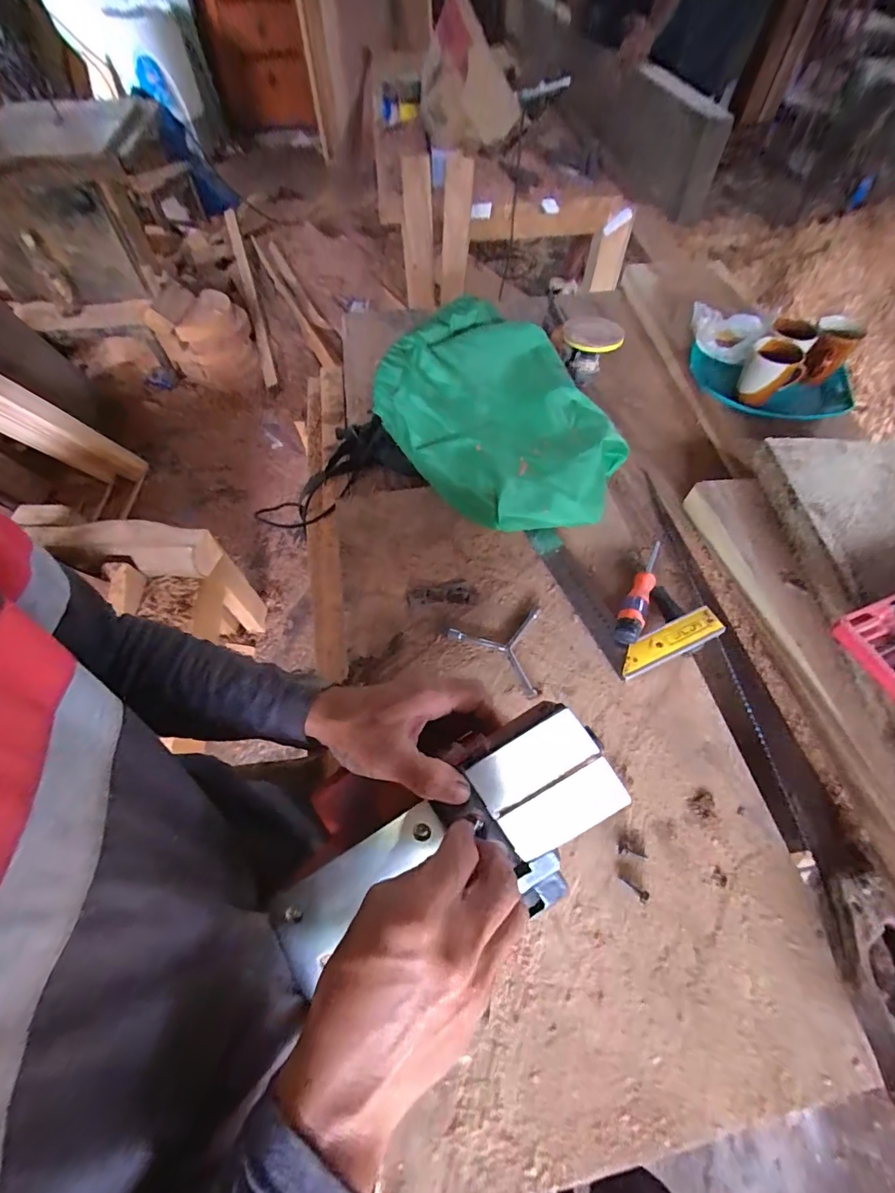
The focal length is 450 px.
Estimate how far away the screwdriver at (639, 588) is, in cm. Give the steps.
Edges: (656, 541), (627, 647)
Actual size parallel to the image plane ≈ 14.2 cm
Size in pixels = √((656 - 627)² + (647 - 541)²) = 110 px
Distance from the camera = focal length × actual size / size in pixels = 450 × 14.2 / 110 = 58.1 cm
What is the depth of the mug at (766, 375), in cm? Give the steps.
Edges: (786, 337), (750, 406)
Actual size parallel to the image plane ≈ 13.2 cm
Size in pixels = √((786 - 750)² + (406 - 337)²) = 78 px
Distance from the camera = focal length × actual size / size in pixels = 450 × 13.2 / 78 = 76.2 cm
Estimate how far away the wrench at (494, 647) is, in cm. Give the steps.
Edges: (445, 631), (526, 630)
Actual size parallel to the image plane ≈ 9.9 cm
Size in pixels = √((526 - 445)² + (631 - 630)²) = 81 px
Distance from the camera = focal length × actual size / size in pixels = 450 × 9.9 / 81 = 55.0 cm
